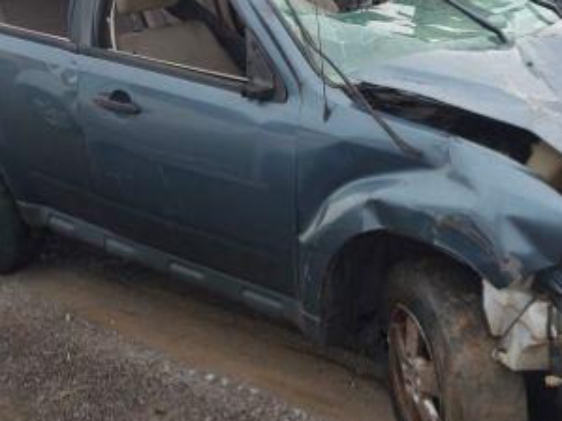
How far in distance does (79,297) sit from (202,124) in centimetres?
155

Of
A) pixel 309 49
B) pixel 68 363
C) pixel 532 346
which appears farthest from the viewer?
pixel 68 363

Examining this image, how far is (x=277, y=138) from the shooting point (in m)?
3.20

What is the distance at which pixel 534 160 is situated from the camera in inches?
114

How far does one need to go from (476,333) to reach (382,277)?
522 millimetres

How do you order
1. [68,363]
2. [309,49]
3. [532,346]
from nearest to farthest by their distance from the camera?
1. [532,346]
2. [309,49]
3. [68,363]

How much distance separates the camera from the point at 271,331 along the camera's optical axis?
4132 millimetres

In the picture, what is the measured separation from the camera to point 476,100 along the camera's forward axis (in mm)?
2895

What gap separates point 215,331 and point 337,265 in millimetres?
1201

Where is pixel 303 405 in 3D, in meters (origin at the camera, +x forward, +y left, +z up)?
(3.57, -0.09, -0.74)

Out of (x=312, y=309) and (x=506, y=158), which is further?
(x=312, y=309)

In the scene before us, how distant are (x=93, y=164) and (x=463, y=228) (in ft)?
5.98

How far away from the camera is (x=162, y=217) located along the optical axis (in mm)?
3737

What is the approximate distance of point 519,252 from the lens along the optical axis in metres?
2.55

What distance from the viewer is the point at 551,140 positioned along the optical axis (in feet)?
9.02

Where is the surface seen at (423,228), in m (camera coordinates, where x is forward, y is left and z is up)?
(2.76, -0.43, -0.05)

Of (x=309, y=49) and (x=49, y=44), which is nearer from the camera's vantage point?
(x=309, y=49)

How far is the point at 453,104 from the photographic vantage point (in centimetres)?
288

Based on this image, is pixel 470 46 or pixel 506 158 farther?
pixel 470 46

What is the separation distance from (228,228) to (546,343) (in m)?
1.30

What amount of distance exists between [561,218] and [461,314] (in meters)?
0.47

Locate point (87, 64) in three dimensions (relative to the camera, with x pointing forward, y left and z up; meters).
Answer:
(3.86, 0.79, 0.60)

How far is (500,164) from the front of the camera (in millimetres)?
2698
